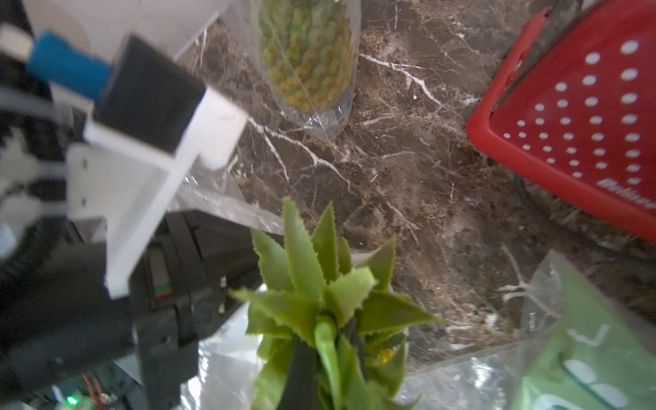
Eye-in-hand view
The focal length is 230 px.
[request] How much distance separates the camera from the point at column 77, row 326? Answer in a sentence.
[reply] The point at column 77, row 326 has a depth from the camera of 3.7 inches.
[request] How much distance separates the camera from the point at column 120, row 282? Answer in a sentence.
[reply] The point at column 120, row 282 has a depth from the camera of 3.7 inches.
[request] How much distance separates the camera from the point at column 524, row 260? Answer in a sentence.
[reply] The point at column 524, row 260 has a depth from the camera of 9.8 inches.
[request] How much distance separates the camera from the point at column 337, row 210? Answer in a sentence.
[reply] The point at column 337, row 210 has a depth from the camera of 11.7 inches.
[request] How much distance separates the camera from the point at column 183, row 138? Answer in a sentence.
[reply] The point at column 183, row 138 has a depth from the camera of 3.6 inches.
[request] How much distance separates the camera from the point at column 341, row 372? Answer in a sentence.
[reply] The point at column 341, row 372 has a depth from the camera of 2.6 inches.
